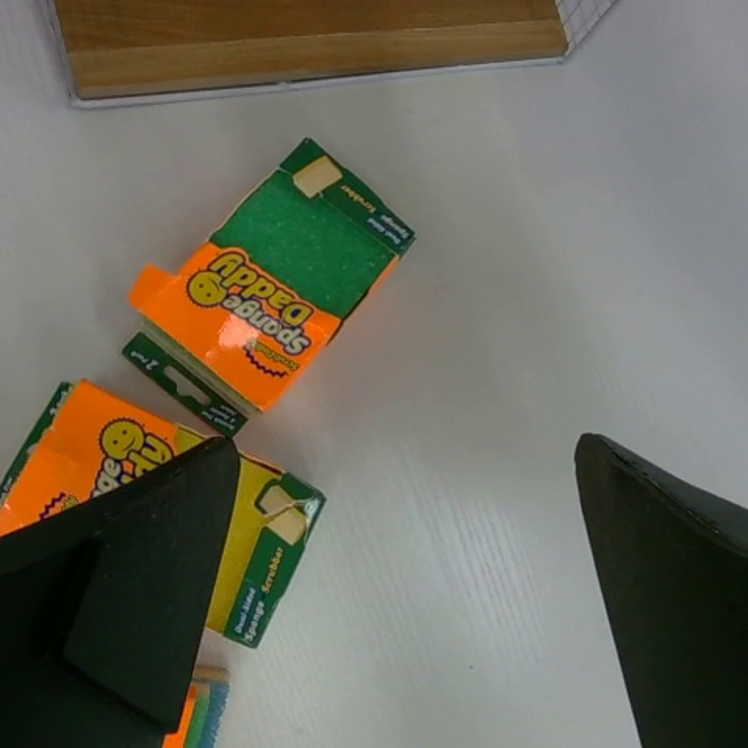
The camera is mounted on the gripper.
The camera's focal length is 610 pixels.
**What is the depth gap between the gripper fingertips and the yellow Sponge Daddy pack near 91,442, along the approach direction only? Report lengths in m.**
0.054

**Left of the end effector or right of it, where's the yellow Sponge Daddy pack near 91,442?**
left

